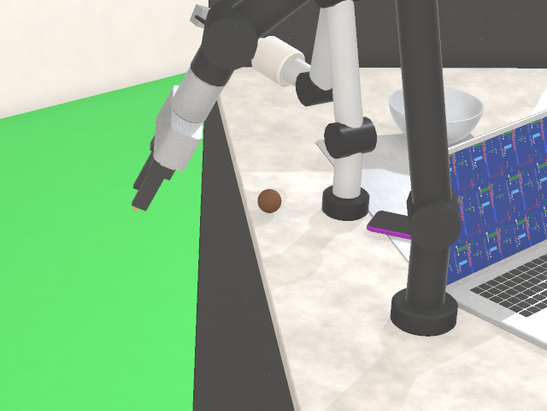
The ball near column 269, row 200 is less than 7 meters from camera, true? yes
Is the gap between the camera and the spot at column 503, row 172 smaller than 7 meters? yes
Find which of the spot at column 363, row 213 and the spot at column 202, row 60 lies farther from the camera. the spot at column 363, row 213
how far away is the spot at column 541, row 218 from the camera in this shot 3.04 meters
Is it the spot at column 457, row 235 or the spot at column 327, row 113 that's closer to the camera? the spot at column 457, row 235
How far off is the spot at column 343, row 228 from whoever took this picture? 3.10 meters
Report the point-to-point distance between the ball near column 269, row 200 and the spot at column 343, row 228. 0.13 meters
